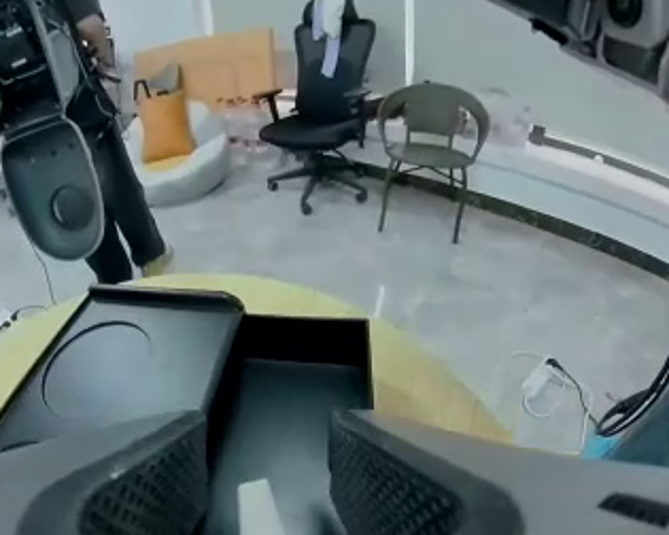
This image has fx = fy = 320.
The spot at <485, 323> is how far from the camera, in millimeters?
The spot at <485, 323> sits about 1395 mm away.
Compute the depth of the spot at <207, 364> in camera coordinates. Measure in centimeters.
About 19 cm.
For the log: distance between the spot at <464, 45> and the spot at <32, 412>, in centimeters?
roughly 254 cm
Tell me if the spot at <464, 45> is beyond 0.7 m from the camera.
yes
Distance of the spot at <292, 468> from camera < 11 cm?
no
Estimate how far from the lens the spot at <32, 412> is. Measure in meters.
Looks like 0.14 m.
